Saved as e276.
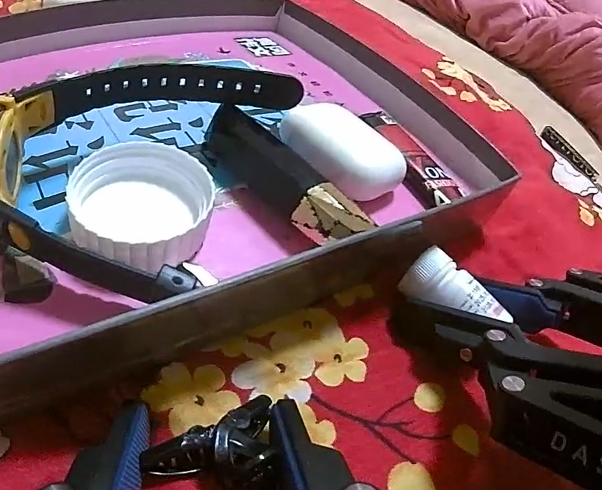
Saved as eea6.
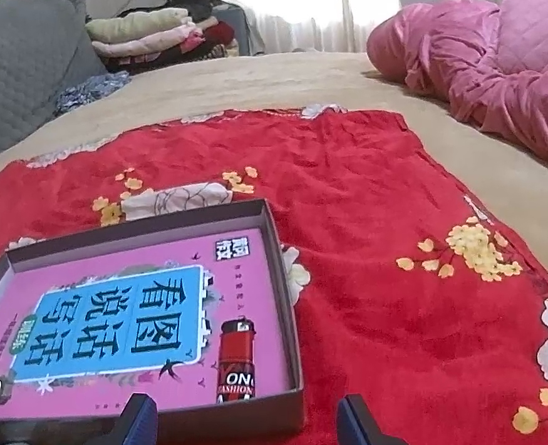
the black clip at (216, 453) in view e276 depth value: 0.097 m.
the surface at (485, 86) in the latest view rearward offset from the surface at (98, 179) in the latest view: 0.114 m.
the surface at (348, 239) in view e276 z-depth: 0.127 m.
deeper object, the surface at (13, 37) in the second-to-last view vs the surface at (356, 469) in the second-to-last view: The surface at (13, 37) in the second-to-last view.
